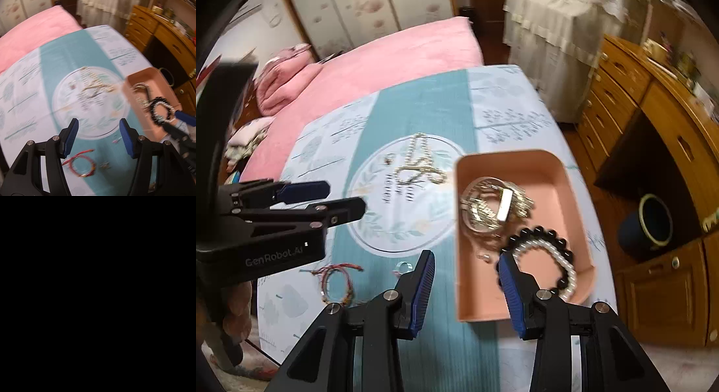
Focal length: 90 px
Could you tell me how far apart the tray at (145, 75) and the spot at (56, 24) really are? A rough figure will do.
It comes to 884 mm.
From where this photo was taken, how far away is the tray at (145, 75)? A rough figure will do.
Depth: 257 mm.
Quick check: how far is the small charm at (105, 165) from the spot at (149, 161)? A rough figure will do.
Looks like 182 mm.
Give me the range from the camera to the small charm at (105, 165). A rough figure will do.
Around 184 mm.
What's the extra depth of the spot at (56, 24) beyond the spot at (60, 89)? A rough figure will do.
347 mm, approximately.
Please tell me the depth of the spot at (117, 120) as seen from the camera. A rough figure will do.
225 mm or so.
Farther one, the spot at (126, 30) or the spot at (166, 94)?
The spot at (126, 30) is further.
